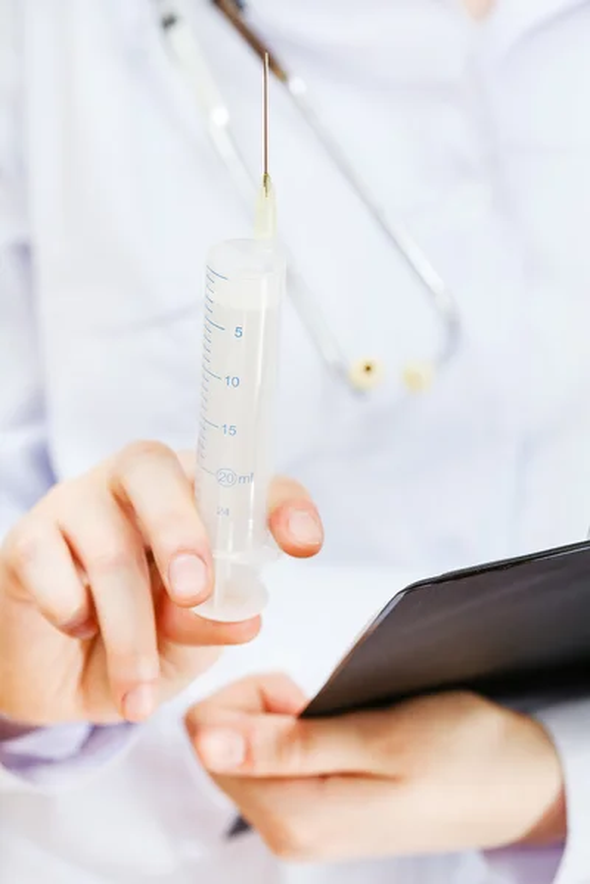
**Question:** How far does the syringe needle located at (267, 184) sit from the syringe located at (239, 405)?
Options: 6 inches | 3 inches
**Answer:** 3 inches

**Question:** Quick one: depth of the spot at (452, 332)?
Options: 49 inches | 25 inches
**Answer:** 25 inches

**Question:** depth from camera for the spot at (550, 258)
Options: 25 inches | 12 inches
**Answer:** 25 inches

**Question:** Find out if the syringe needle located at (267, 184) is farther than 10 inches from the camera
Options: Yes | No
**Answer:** Yes

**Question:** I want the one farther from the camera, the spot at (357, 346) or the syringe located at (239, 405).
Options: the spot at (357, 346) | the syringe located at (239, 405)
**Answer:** the spot at (357, 346)

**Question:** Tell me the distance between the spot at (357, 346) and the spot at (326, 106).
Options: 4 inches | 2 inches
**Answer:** 4 inches

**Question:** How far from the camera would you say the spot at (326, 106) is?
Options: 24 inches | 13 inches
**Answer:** 24 inches

